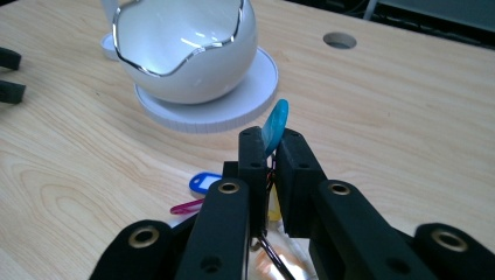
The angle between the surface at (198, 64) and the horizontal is 82 degrees.
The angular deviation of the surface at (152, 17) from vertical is 13 degrees.
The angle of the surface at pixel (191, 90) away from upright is 13 degrees.
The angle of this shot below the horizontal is 51 degrees.
